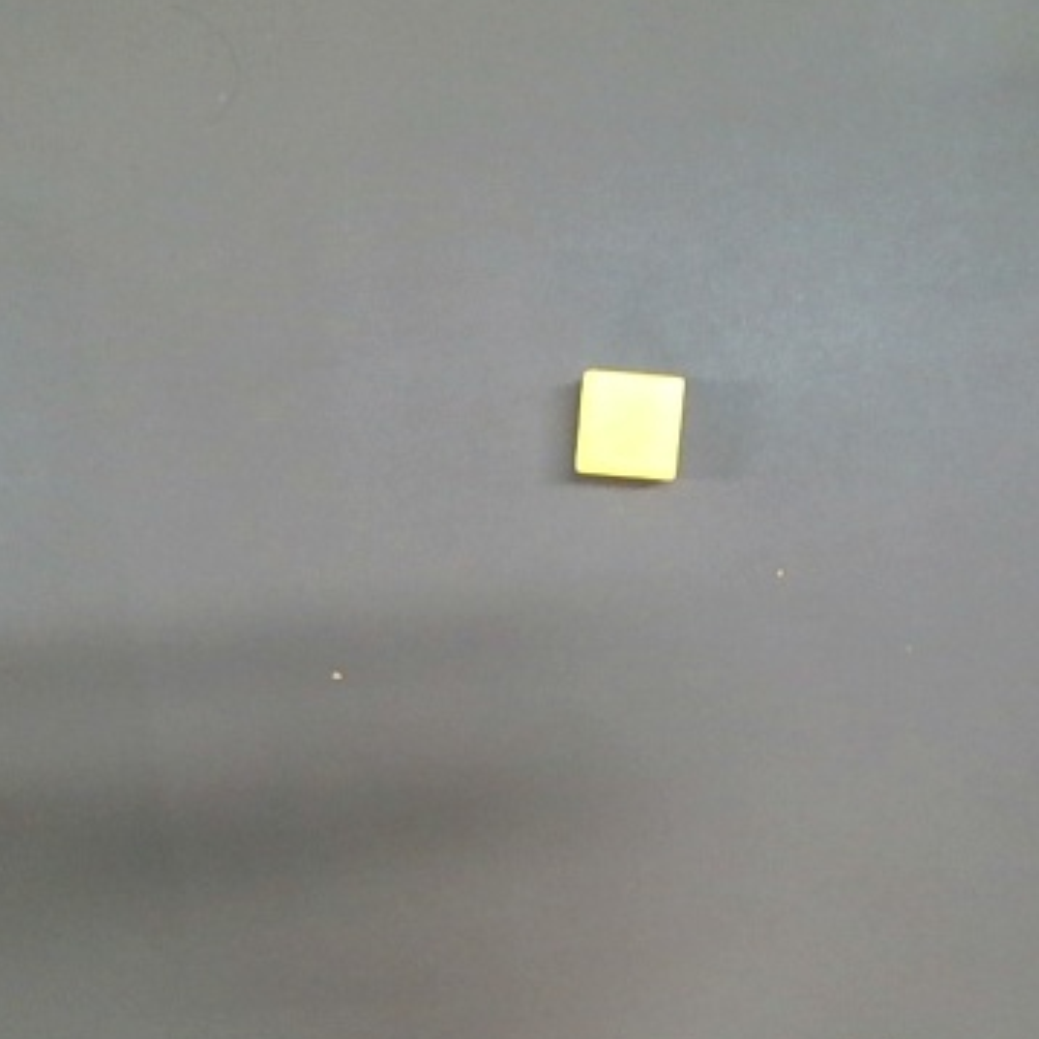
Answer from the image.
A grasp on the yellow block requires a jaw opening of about 5.3 centimeters.
